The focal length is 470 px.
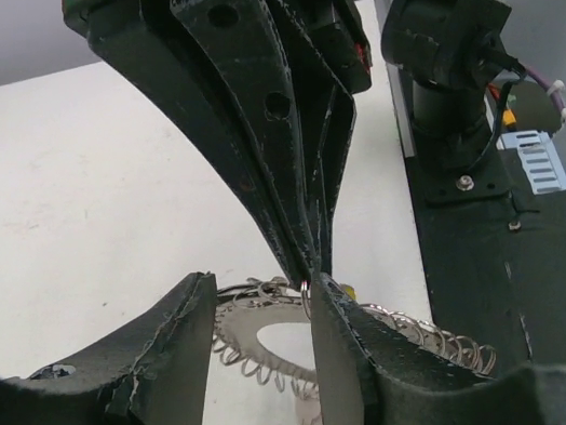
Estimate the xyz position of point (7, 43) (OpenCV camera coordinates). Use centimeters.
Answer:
(-42.1, -25.7, 70.0)

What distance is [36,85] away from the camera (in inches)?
27.42

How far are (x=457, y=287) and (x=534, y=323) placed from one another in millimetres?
57

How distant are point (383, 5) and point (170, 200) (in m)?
0.348

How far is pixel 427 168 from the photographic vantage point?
0.433m

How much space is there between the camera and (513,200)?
398 mm

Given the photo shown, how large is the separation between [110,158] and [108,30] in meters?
0.458

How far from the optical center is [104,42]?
0.128 meters

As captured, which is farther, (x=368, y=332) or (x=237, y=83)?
(x=237, y=83)

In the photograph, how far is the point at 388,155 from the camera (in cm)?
46.0

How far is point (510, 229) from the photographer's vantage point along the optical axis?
0.385m

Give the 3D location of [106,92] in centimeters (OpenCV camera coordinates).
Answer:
(-24.3, -16.4, 63.8)

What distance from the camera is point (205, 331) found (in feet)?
0.404

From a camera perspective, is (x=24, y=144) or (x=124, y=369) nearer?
(x=124, y=369)

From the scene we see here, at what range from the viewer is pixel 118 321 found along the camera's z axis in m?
0.421

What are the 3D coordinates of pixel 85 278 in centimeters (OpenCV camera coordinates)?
(-19.8, 6.6, 45.9)

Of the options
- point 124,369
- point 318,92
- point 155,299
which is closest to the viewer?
point 124,369

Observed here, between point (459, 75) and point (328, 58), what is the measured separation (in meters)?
0.229

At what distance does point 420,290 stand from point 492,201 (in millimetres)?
103

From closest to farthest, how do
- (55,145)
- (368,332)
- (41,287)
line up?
1. (368,332)
2. (41,287)
3. (55,145)

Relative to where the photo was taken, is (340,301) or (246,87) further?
(246,87)

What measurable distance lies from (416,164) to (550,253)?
0.135 meters

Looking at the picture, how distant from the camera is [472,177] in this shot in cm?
41.6
